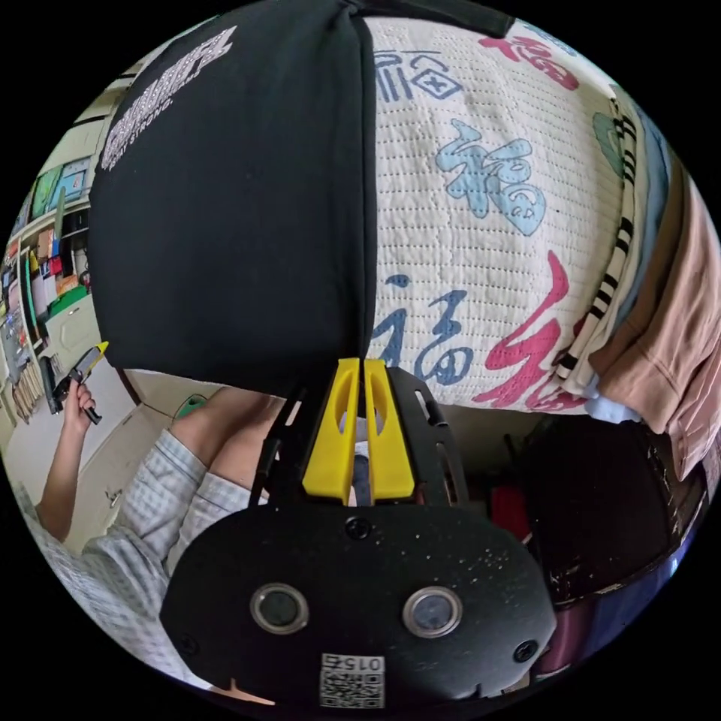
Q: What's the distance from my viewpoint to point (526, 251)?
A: about 4.9 inches
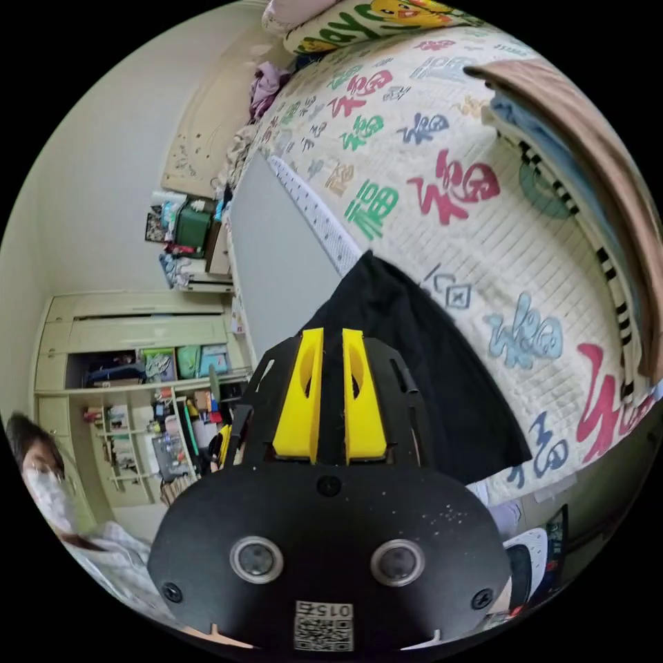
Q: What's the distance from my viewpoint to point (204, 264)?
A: about 72.7 inches
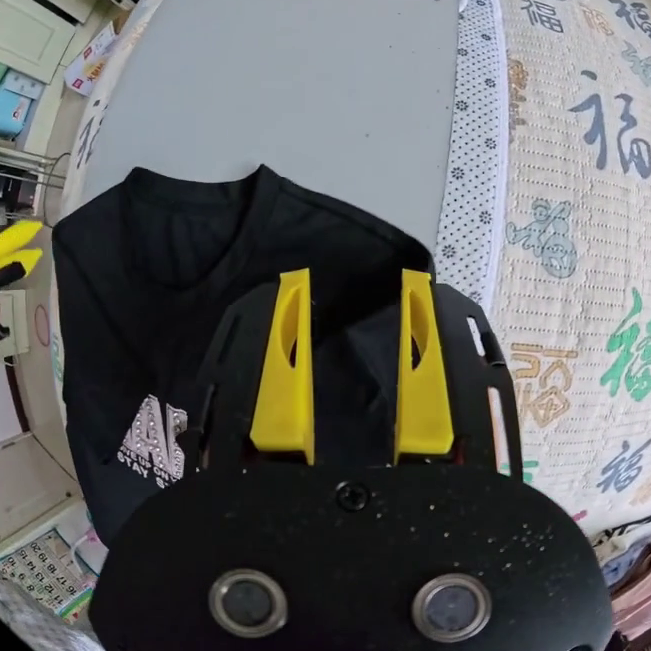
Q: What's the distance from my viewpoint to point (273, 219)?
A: about 6.6 inches
